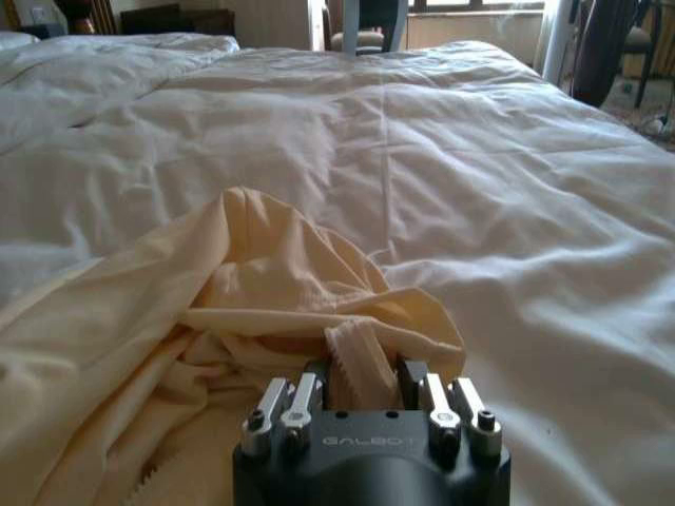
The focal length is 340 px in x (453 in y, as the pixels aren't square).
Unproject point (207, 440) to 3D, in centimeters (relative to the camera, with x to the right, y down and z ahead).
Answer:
(-7.6, 7.7, 19.4)

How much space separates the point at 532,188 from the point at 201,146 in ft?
1.633

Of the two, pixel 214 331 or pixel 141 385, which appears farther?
pixel 214 331

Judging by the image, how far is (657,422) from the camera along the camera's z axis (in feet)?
0.644

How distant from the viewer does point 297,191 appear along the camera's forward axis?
44.5 centimetres

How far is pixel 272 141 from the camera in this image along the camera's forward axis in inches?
22.00

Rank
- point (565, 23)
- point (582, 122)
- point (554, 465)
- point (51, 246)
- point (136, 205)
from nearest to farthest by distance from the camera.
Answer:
point (554, 465), point (51, 246), point (136, 205), point (582, 122), point (565, 23)

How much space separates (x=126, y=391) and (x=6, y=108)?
0.684 m

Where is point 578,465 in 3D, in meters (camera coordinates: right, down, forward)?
(0.128, 0.084, 0.184)

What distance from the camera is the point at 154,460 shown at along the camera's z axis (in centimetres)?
18.5

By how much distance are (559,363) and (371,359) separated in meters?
0.133

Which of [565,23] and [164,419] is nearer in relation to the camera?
[164,419]

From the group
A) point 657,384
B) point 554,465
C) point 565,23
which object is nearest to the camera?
point 554,465

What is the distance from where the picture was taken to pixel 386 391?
0.187 m

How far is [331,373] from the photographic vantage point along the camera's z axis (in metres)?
0.200

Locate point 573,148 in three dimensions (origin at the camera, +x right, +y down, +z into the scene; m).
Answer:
(0.338, -0.122, 0.498)

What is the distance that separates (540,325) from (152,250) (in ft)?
0.974

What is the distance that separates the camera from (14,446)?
0.495ft

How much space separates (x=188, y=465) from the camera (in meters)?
0.182

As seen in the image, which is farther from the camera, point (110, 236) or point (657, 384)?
point (110, 236)

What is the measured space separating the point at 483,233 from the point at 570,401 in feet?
0.544

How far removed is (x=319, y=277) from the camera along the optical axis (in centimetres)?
26.3

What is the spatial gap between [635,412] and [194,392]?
26.2 centimetres
